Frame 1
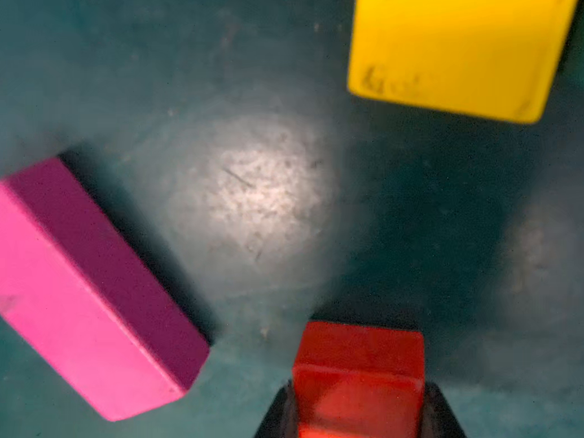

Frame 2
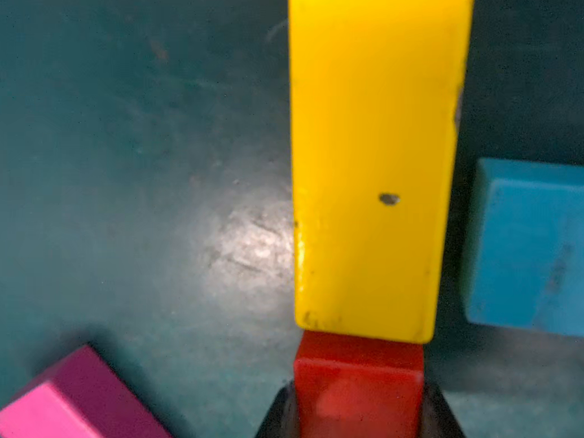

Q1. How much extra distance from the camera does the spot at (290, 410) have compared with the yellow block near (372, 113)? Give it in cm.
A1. 2.1 centimeters

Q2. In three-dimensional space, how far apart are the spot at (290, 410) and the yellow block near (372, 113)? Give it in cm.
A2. 6.4 centimeters

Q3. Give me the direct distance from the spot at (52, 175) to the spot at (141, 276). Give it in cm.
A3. 3.2 centimeters

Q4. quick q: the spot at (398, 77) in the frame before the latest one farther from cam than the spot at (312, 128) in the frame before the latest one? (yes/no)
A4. No

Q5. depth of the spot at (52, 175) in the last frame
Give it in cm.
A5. 10.7 centimeters

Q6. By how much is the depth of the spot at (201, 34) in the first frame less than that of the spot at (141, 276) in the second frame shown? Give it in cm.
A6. 3.5 centimeters

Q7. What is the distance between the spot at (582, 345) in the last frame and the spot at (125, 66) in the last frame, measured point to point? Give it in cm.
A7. 12.5 centimeters

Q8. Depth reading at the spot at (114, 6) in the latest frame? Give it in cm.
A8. 8.7 centimeters

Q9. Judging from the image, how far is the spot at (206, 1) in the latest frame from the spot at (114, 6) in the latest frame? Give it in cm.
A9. 2.1 centimeters

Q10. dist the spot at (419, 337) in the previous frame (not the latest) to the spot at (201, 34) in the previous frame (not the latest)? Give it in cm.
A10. 7.9 centimeters

